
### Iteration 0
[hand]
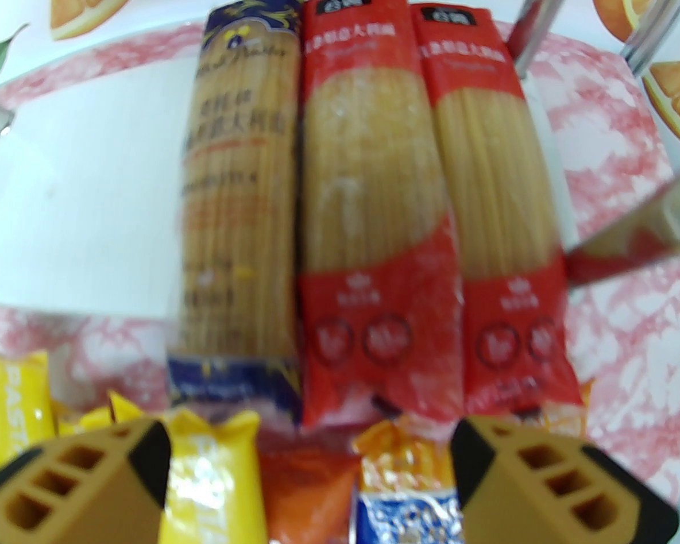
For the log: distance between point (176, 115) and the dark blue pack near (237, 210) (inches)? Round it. 5 in

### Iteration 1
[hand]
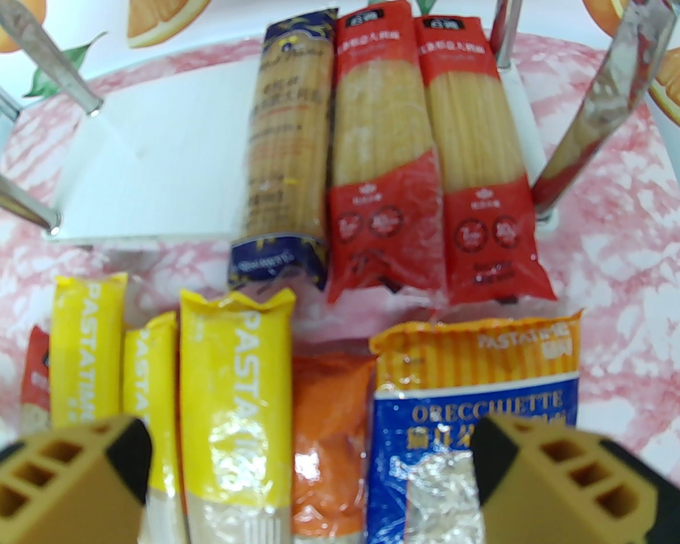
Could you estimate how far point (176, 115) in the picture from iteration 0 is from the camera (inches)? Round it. 9 in
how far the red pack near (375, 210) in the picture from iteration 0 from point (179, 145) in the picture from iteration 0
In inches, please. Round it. 6 in
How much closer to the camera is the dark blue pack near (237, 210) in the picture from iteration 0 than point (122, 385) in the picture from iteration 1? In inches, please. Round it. 4 in
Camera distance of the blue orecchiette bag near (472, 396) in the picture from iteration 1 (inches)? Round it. 10 in
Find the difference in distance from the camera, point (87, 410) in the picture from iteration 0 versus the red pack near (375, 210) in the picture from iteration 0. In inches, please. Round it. 3 in
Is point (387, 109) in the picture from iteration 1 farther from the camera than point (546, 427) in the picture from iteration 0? yes
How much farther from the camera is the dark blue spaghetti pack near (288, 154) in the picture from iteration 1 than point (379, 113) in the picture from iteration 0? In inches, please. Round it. 3 in
